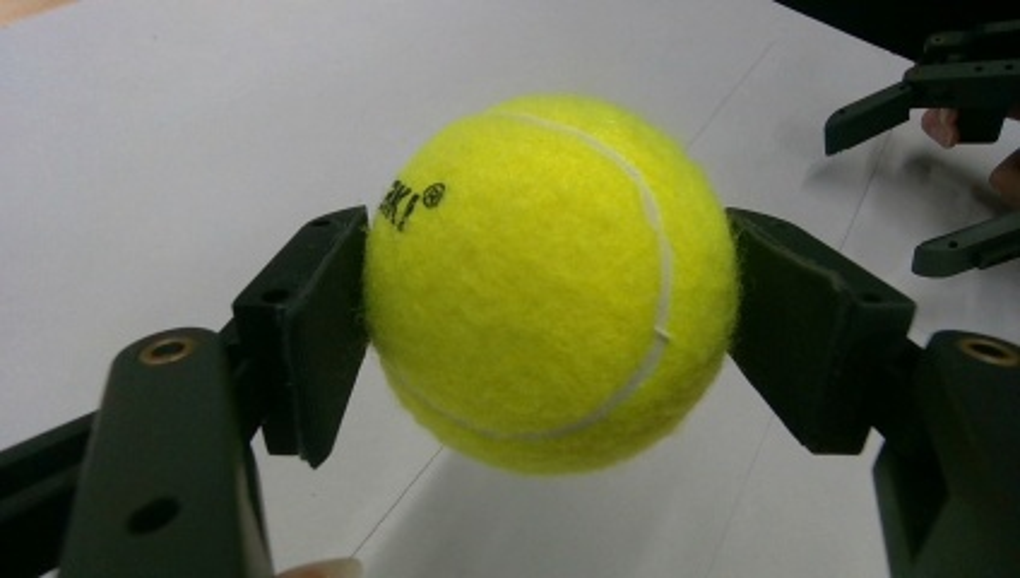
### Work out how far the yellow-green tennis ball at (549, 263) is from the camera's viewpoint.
62 mm.

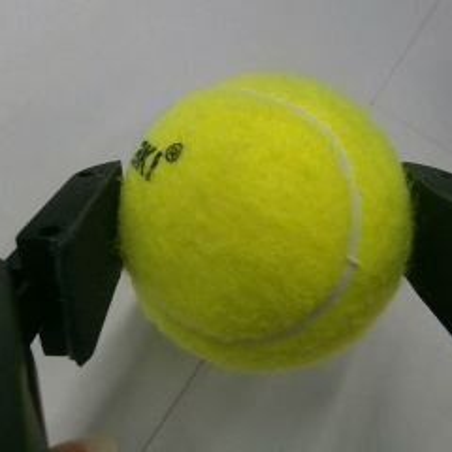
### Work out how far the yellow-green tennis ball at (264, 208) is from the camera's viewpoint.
62 mm.

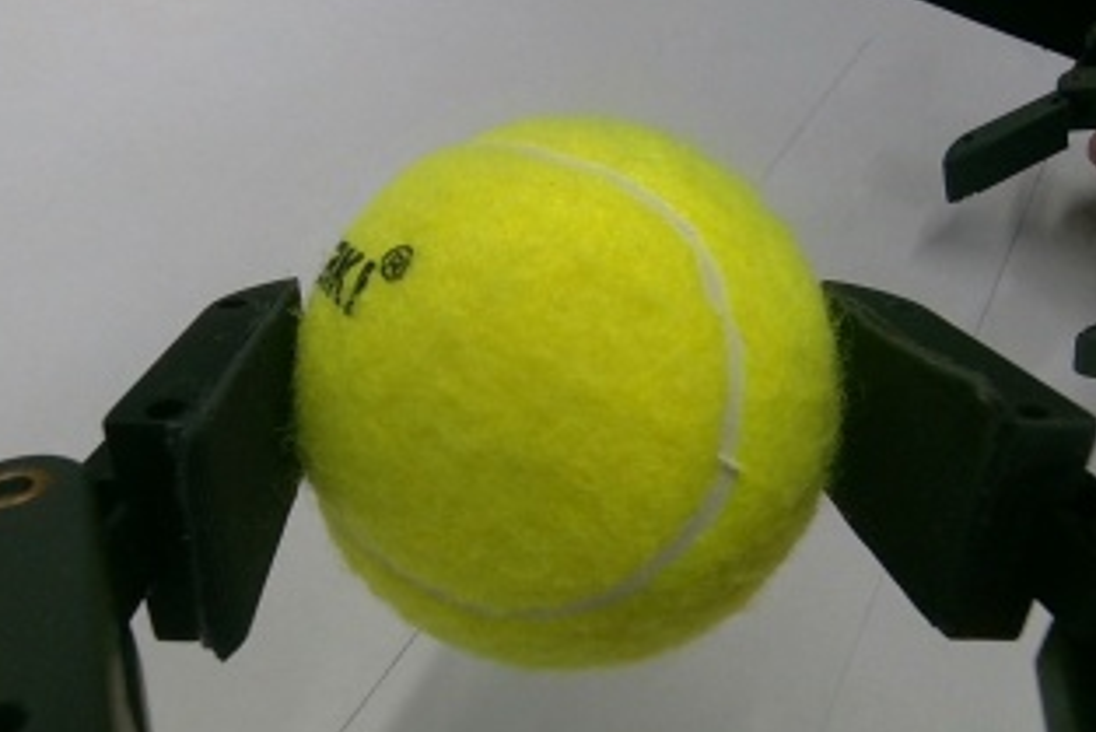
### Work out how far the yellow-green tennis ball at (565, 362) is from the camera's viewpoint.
62 mm.

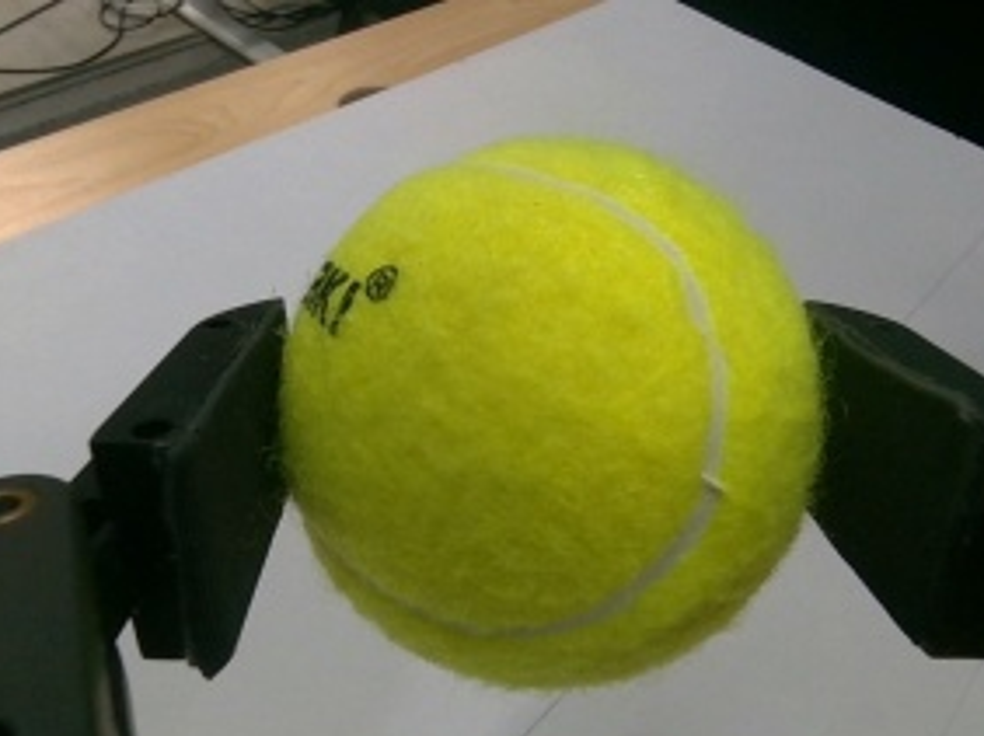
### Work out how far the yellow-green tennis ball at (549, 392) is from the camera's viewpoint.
62 mm.

